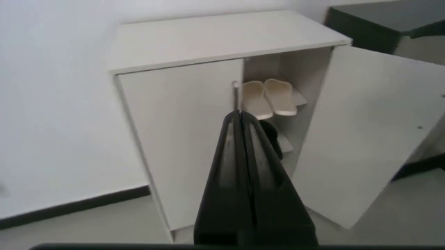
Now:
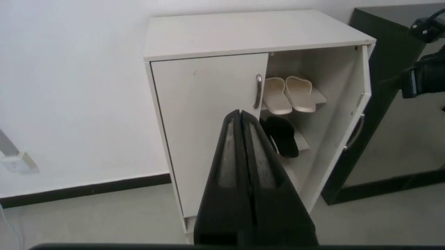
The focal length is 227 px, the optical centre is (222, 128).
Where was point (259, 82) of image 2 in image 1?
[235, 88]
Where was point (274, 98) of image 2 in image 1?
[255, 103]
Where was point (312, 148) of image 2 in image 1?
[296, 150]
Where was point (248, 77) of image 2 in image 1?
[223, 84]
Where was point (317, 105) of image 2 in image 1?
[298, 107]
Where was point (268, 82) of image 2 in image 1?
[246, 86]
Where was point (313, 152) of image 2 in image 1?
[297, 153]
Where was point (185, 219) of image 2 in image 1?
[172, 231]
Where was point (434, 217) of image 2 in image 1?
[416, 207]
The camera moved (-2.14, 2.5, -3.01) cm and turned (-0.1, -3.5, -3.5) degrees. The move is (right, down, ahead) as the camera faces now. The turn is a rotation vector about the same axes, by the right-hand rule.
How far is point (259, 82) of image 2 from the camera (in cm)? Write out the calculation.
In image 1: (235, 88)
Lens distortion: small
Corrected for the turn = (235, 88) rotated by (0.1, 3.5, 3.5) degrees = (251, 89)
Parallax in x = 251 - 259 = -8 px, too small to triangulate
Depth ≈ 59.4 cm
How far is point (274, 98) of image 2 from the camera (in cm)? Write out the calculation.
In image 1: (255, 103)
Lens distortion: small
Corrected for the turn = (255, 103) rotated by (0.1, 3.5, 3.5) degrees = (271, 105)
Parallax in y = 105 - 98 = 7 px, too small to triangulate
Depth ≈ 77.5 cm
